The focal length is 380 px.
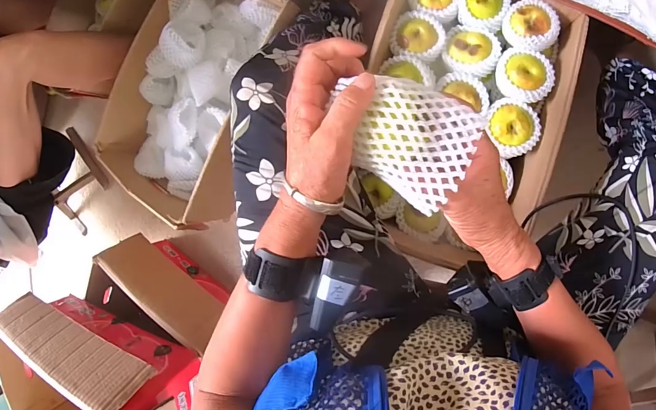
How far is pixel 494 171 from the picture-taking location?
269 mm

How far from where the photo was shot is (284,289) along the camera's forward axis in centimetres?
28.0

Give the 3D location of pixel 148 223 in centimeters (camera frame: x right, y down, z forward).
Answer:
(-48.8, 5.0, 92.9)

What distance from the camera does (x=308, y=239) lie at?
0.934ft

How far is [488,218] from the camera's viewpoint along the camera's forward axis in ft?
0.864

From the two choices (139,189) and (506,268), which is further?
(139,189)

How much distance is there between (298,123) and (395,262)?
9.20 inches

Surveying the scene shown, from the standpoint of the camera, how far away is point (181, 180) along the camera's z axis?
2.148ft

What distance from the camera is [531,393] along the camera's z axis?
19.7 centimetres

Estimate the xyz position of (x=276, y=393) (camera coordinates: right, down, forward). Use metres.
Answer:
(-0.044, 0.138, 0.254)

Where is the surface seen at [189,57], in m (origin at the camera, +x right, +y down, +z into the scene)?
(-0.240, -0.240, 0.564)

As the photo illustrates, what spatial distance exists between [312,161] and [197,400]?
0.229 metres

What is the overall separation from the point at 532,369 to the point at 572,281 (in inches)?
6.53

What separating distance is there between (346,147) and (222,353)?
0.633 ft

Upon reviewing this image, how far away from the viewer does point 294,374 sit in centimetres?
26.6

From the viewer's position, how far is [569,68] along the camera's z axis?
1.314 ft

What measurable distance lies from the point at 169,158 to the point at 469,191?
22.04 inches

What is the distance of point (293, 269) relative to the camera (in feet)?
0.928

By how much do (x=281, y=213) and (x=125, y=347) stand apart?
497 mm
